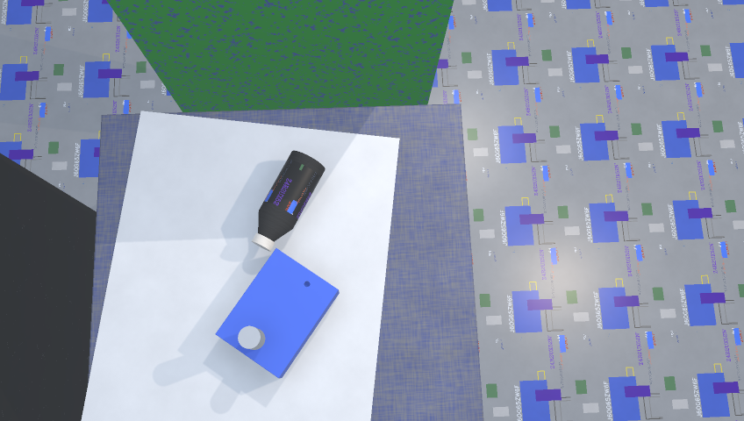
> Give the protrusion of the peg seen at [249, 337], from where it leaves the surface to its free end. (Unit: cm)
4.6
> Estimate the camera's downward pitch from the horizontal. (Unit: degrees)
77
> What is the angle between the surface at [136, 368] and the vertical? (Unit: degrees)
90
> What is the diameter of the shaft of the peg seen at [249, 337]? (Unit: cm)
2.9
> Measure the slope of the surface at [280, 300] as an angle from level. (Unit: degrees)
0
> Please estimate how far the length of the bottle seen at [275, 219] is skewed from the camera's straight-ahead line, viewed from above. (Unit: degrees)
23
